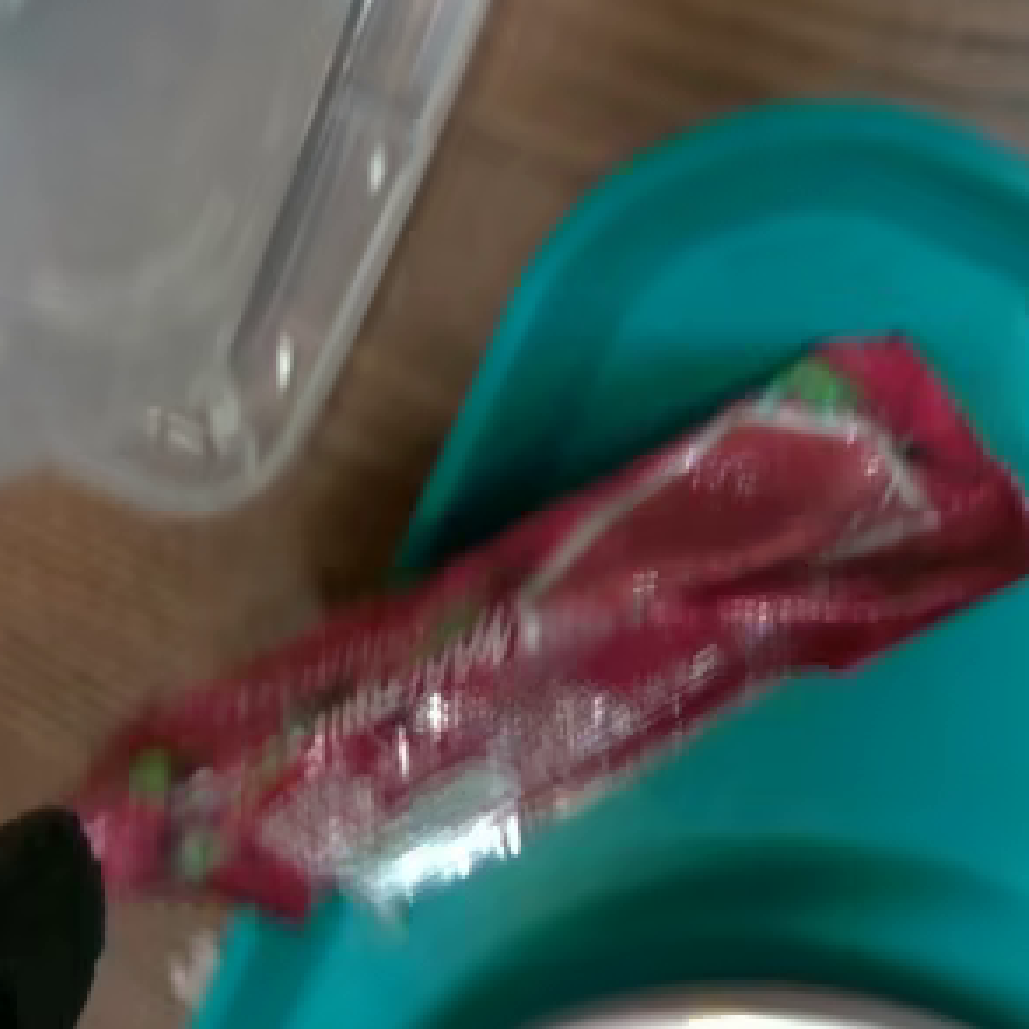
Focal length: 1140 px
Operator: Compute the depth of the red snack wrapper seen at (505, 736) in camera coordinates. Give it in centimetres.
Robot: 17.4 cm
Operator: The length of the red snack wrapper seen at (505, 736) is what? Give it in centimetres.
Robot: 13.3 cm
